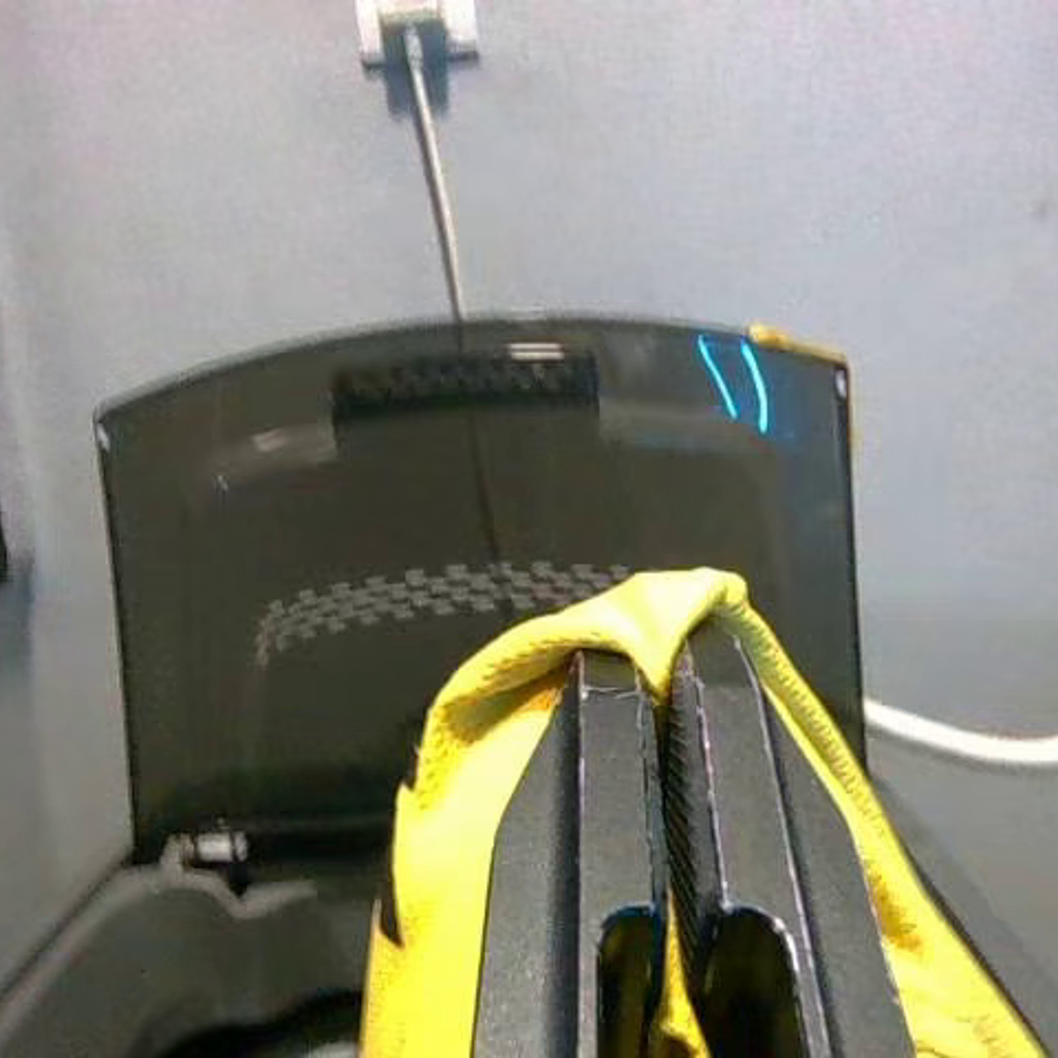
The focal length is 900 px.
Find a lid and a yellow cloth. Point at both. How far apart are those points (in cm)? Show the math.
Lid: at (508, 497), depth ≈ 49.3 cm
Yellow cloth: at (488, 717), depth ≈ 11.5 cm
Difference in the image plane ≈ 4.1 cm
Depth difference = 49.3 − 11.5 = 37.8 cm
Straight-line distance = √(difference in the image plane² + depth difference²) = √(4.1² + 37.8²) = 38.0 cm
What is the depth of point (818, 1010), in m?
0.064
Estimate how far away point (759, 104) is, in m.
0.637
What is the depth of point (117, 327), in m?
0.671
